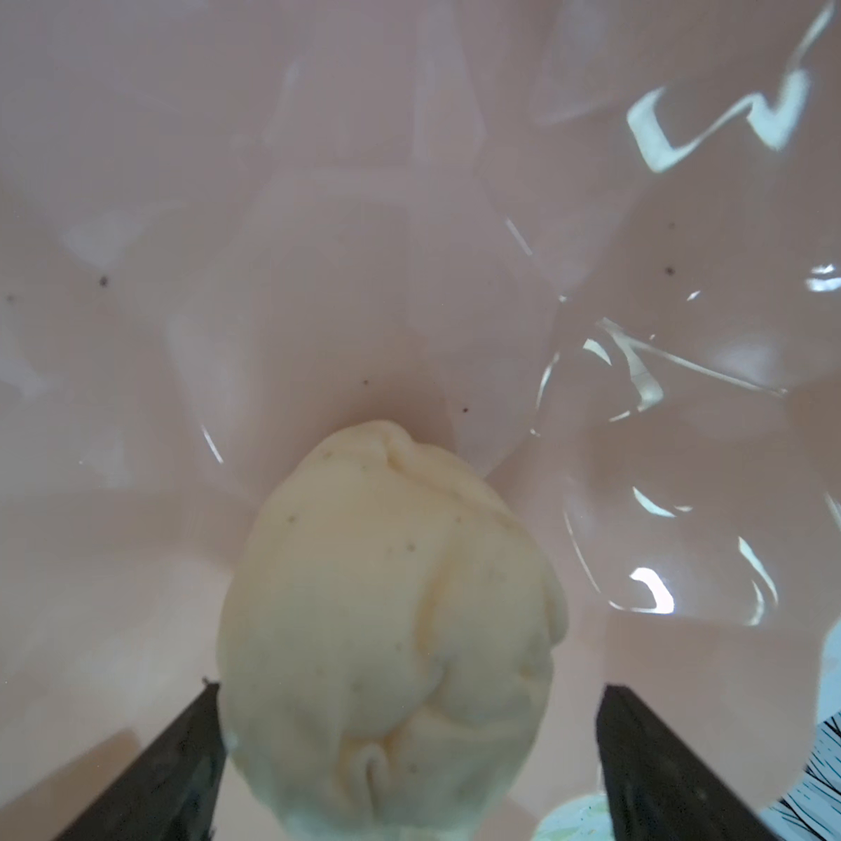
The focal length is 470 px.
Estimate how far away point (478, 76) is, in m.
0.072
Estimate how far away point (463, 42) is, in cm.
6.9
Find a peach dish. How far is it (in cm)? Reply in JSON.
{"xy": [120, 291], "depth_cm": 7.6}
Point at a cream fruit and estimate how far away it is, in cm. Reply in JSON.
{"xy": [388, 656], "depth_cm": 7.0}
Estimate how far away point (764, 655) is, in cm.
12.4
